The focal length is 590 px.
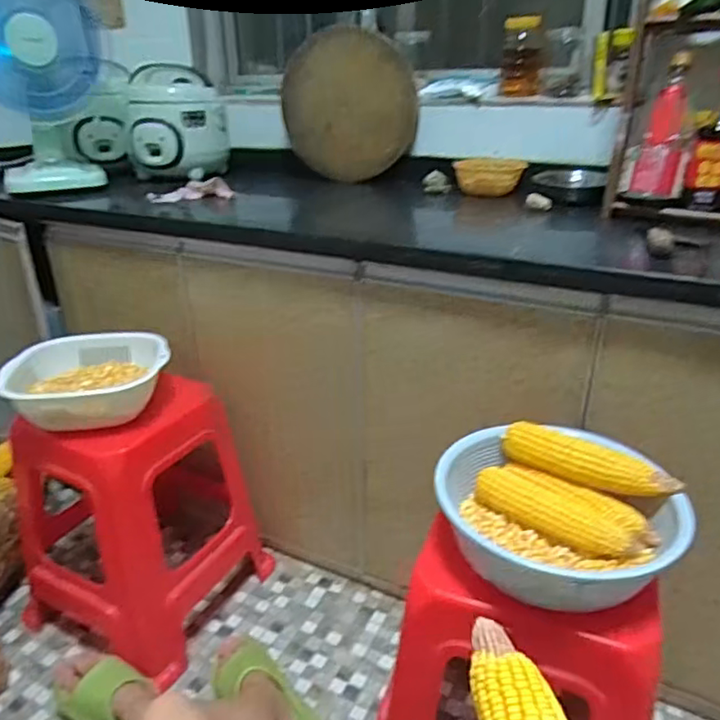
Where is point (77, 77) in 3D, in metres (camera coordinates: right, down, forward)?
(-0.667, -0.667, 1.400)

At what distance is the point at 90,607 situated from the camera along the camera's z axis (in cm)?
110.5

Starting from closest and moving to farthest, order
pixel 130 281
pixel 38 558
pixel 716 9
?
1. pixel 716 9
2. pixel 38 558
3. pixel 130 281

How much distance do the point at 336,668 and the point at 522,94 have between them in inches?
50.75

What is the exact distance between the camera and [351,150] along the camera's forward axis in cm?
146.0

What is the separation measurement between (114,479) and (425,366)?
575 millimetres

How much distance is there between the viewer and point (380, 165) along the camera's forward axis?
4.799 feet

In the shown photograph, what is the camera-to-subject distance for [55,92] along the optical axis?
1387mm

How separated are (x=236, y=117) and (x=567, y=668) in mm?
1436

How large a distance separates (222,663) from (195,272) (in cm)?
75.1

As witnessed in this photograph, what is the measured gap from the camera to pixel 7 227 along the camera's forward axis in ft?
4.332

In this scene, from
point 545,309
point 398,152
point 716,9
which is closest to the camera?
point 545,309

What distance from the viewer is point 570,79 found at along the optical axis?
1314 mm

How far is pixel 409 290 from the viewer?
1.001m

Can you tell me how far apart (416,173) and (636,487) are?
3.209 feet

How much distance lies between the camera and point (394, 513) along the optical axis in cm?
116.5

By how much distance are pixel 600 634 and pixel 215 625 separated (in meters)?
0.853

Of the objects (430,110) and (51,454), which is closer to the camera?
(51,454)

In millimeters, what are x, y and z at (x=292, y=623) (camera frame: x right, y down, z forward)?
(-142, 553, 1247)

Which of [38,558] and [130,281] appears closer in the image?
[38,558]

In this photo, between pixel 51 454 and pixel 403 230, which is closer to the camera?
pixel 51 454

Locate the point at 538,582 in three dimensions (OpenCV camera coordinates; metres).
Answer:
(0.197, 0.245, 0.654)

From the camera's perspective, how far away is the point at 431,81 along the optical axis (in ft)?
4.736
